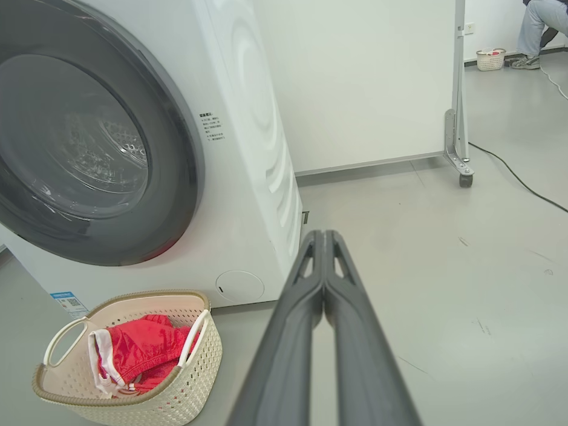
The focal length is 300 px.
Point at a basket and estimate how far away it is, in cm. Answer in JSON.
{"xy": [156, 409], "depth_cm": 43.2}
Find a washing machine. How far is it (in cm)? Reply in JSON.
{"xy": [103, 120], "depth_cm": 50.5}
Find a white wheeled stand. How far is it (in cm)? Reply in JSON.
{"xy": [455, 135], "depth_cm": 103.5}
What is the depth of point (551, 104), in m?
1.420
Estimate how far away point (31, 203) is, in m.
0.554
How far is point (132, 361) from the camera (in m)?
0.514
